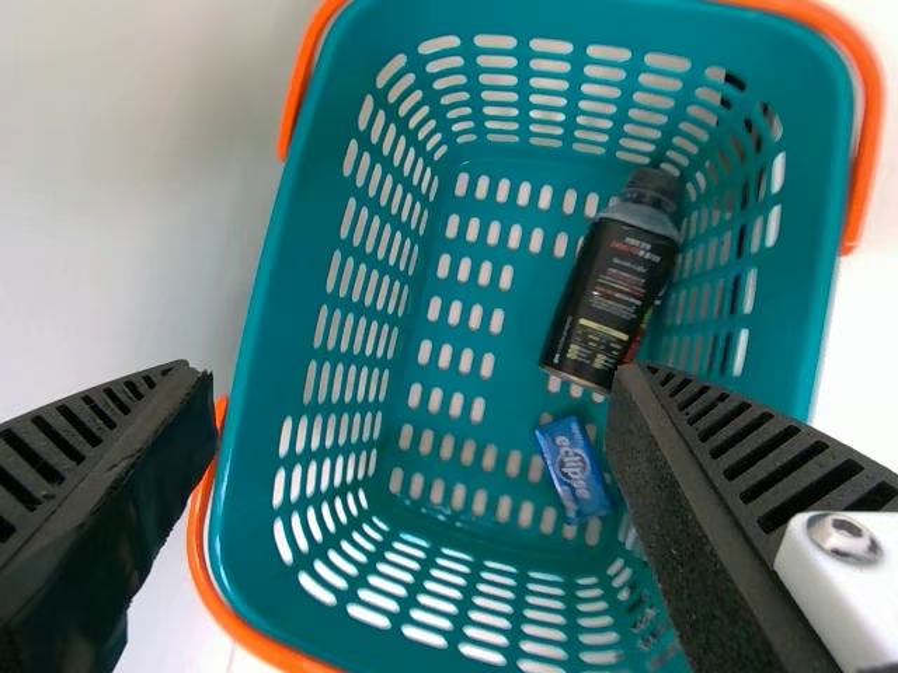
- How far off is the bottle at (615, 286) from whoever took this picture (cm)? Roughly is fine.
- Approx. 38 cm.
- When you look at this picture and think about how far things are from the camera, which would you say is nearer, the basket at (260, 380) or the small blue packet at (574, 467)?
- The basket.
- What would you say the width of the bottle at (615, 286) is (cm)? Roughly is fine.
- Approx. 6 cm.
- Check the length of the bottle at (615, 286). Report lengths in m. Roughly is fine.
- Approx. 0.16 m.
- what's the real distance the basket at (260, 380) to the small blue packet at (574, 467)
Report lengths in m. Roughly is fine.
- Approx. 0.25 m.
